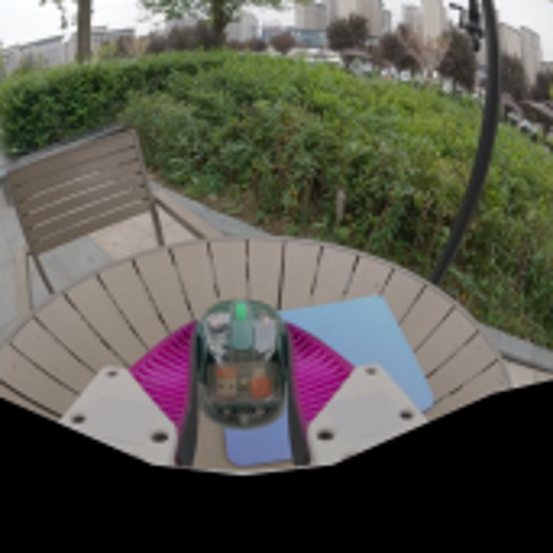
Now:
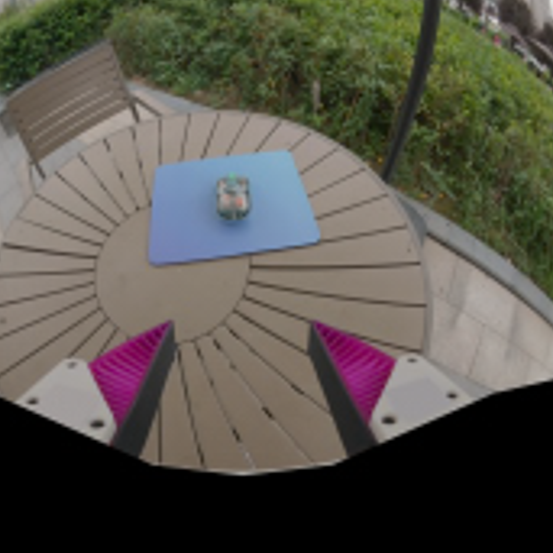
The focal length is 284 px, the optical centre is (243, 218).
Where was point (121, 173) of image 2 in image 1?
[160, 314]
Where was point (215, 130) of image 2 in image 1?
[284, 265]
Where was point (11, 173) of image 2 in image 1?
[6, 247]
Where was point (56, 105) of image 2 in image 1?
[65, 191]
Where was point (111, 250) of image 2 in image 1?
hidden
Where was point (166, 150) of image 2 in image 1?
[224, 289]
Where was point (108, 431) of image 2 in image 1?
on the gripper
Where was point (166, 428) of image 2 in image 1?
out of view
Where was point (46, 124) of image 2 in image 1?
[51, 212]
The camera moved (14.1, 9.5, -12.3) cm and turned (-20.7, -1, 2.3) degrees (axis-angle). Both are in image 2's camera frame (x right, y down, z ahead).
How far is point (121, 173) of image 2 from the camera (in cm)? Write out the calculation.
In image 1: (160, 314)
Lens distortion: too large to triangulate
Depth ~ 53.4 cm
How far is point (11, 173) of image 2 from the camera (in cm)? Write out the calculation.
In image 1: (6, 247)
Lens distortion: too large to triangulate
Depth ~ 176.6 cm
